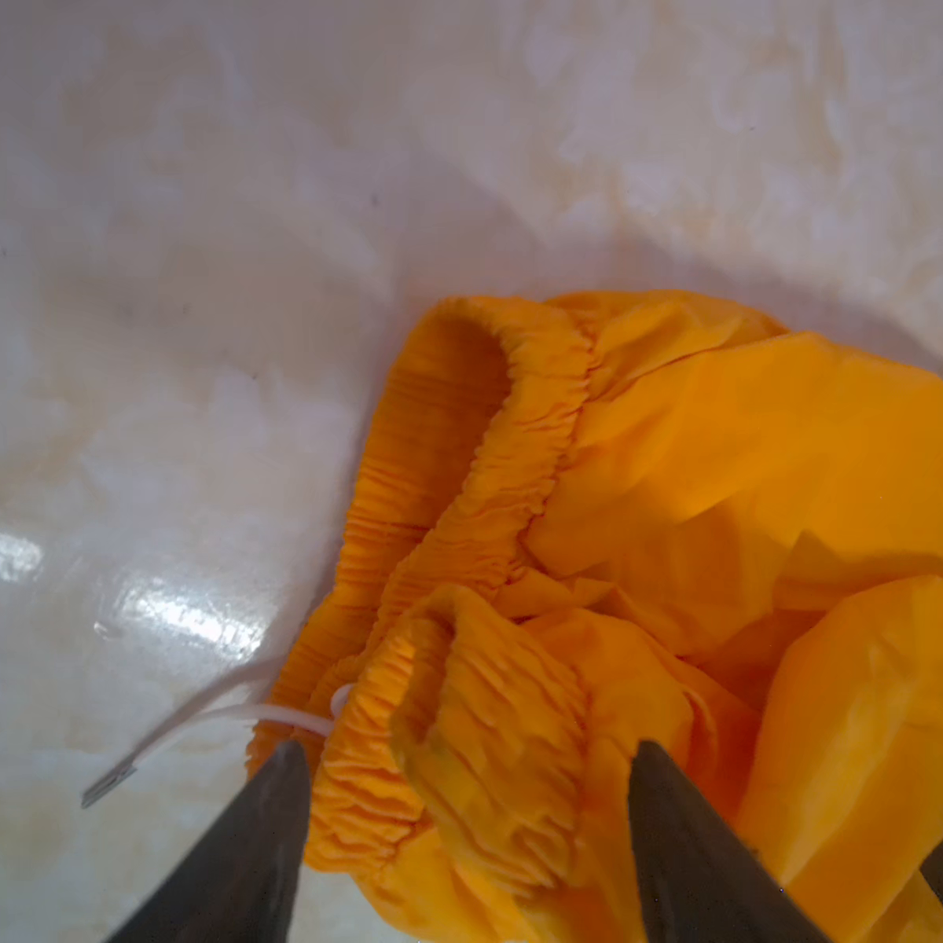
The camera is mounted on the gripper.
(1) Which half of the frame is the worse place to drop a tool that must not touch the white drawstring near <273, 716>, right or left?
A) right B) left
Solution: B
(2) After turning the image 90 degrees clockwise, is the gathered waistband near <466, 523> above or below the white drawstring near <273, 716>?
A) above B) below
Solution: B
